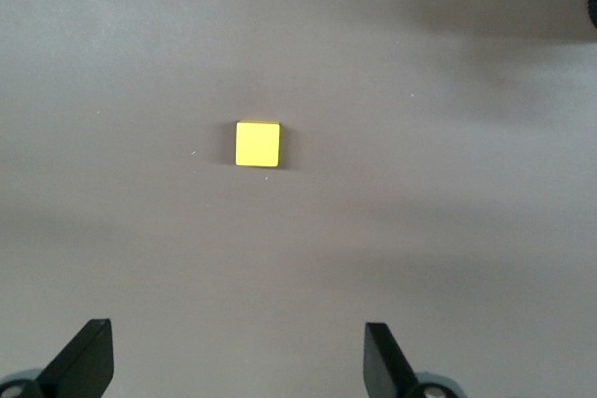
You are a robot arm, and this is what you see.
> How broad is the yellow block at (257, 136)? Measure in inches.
1.9
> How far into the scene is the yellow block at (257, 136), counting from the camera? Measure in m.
0.502
